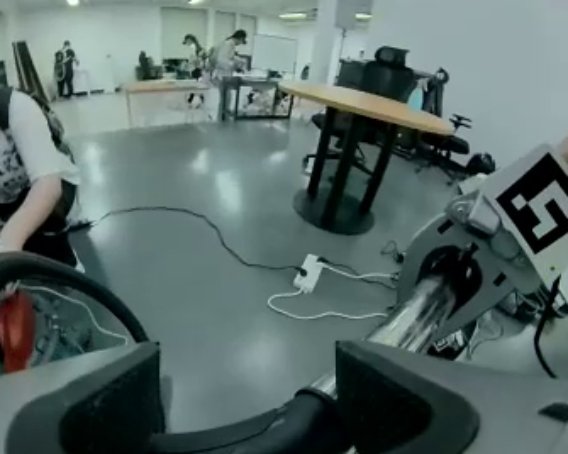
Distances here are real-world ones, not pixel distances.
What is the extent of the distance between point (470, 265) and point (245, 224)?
4.314 feet

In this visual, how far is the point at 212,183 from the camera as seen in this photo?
1.803 metres

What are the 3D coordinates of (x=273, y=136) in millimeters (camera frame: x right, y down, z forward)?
(-107, -1084, 2962)

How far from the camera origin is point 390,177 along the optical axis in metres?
2.512

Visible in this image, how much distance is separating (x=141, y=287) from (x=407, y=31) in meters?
4.354

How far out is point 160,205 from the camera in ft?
4.838

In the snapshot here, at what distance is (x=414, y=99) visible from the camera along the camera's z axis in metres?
1.371

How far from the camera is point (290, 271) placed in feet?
4.053

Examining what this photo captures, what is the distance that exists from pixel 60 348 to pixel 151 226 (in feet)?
2.995

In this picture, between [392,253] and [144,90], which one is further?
[144,90]

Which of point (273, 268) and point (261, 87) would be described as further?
point (261, 87)

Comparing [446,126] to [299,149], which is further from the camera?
[299,149]

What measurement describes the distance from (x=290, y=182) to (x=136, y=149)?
1.490 m

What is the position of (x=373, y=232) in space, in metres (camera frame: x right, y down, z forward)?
(0.582, 0.039, 1.646)

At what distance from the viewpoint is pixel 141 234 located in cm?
123.5

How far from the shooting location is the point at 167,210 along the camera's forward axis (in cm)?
144.5

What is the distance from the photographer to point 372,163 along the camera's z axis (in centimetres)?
274.5
